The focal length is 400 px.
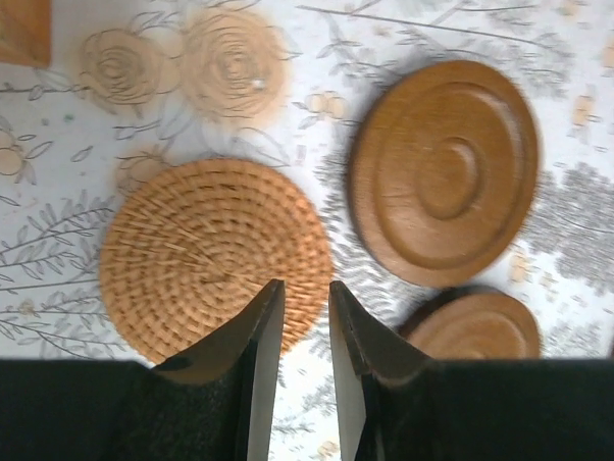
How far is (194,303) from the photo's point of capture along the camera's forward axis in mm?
170

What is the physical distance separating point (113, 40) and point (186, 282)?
95mm

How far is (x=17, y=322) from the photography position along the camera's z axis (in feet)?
0.505

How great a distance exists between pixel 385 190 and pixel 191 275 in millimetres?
94

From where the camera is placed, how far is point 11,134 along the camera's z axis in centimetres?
14.0

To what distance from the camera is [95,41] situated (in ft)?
0.467

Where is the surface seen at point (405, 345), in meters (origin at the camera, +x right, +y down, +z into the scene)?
(0.022, 0.025, 0.086)

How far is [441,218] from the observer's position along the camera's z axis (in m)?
0.198

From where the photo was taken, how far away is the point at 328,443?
0.711 ft

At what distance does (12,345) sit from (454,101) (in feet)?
0.700

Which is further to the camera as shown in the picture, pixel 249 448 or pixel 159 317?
pixel 159 317

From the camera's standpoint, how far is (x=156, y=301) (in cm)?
16.4

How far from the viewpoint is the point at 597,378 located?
33 millimetres

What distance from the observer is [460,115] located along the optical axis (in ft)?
0.609

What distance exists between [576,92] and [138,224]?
0.237m

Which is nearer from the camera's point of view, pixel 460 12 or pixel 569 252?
pixel 460 12

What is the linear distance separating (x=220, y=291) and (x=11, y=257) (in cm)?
7.8

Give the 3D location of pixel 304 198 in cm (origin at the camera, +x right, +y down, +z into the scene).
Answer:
(-0.1, -1.4, 17.8)

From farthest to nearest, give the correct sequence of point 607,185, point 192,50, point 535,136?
point 607,185
point 535,136
point 192,50

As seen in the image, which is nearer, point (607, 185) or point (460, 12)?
point (460, 12)

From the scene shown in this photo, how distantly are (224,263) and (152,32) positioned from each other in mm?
93

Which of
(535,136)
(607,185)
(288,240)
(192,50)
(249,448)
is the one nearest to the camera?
(249,448)

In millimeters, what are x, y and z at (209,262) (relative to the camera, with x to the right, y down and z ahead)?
(-41, 14, 168)
